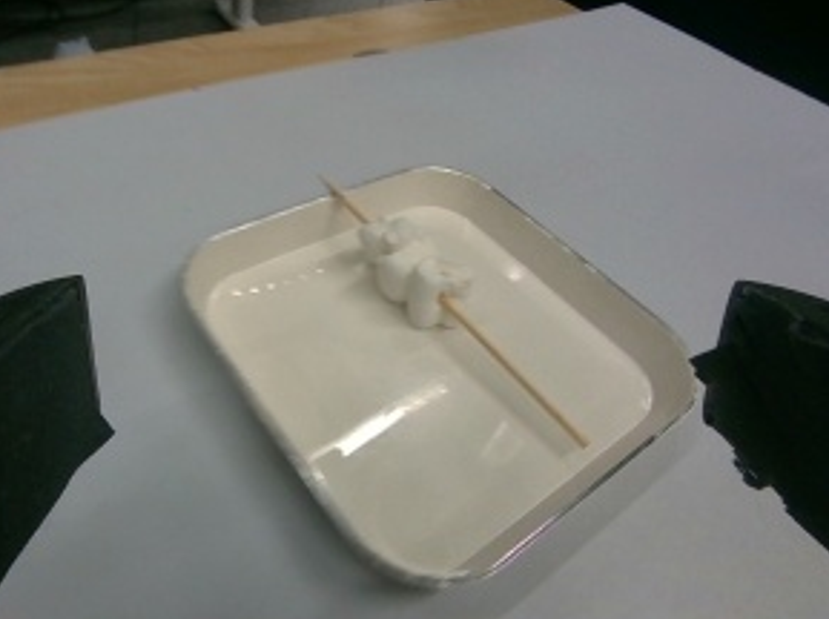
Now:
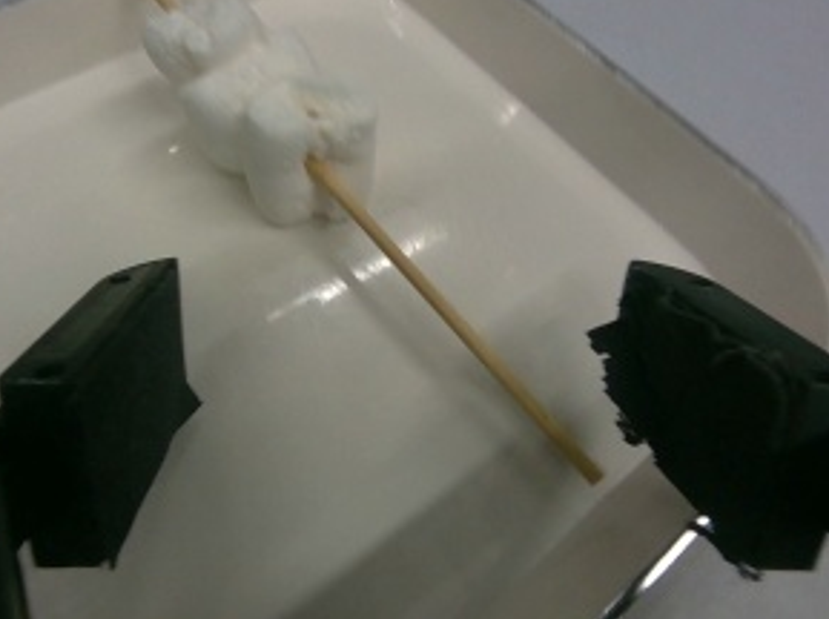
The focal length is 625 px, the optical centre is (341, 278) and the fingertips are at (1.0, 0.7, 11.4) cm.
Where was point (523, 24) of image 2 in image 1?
[536, 237]
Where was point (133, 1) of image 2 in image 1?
[335, 214]
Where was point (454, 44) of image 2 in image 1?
[499, 244]
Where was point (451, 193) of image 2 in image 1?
[503, 318]
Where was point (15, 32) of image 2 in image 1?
[283, 225]
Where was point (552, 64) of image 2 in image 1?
[552, 258]
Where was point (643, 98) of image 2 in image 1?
[600, 277]
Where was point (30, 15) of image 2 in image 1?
[291, 218]
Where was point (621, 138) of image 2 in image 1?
[589, 297]
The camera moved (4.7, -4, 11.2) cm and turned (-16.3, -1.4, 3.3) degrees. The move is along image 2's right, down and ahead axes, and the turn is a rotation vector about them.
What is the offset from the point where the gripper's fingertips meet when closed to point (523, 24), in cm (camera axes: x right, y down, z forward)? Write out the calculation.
Same point in image 1: (536, 237)
Lens distortion: small
Corrected for the turn = (536, 237) rotated by (16.3, 1.4, -3.3) degrees = (558, 36)
Parallax in x = 558 - 523 = 35 px
Pixels from centre = 558 - 341 = 217 px
Depth = (focal length * move right - pixels from centre * move ahead) / parallax = (625 * 4.7 - 217 * 11.2) / 35 = (2937.5 - 2430.4) / 35 = 507.1 / 35 = 14.5 cm
Right of the camera = (x - centre x) * depth / focal length = (523 - 341) * 14.5 / 625 = 4.2 cm
Down from the camera = (y - centre y) * depth / focal length = (24 - 278) * 14.5 / 625 = -5.9 cm
Offset = (right, down, depth) - fingertips = (4.2, -5.9, 14.5) - (1.0, 0.7, 11.4) = (3.2, -6.6, 3.1) cm
Between the fingers? no
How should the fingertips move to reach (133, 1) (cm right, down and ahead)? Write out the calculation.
Same point in image 1: (335, 214)
Lens distortion: small
Corrected for the turn = (335, 214) rotated by (16.3, 1.4, -3.3) degrees = (341, 24)
Parallax in x = 341 - 133 = 208 px
Pixels from centre = 341 - 341 = 0 px
Depth = (focal length * move right - pixels from centre * move ahead) / parallax = (625 * 4.7 - 0 * 11.2) / 208 = (2937.5 - 0) / 208 = 2937.5 / 208 = 14.1 cm
Right of the camera = (x - centre x) * depth / focal length = (133 - 341) * 14.1 / 625 = -4.7 cm
Down from the camera = (y - centre y) * depth / focal length = (1 - 278) * 14.1 / 625 = -6.2 cm
Offset = (right, down, depth) - fingertips = (-4.7, -6.2, 14.1) - (1.0, 0.7, 11.4) = (-5.7, -6.9, 2.7) cm
Between the fingers? no
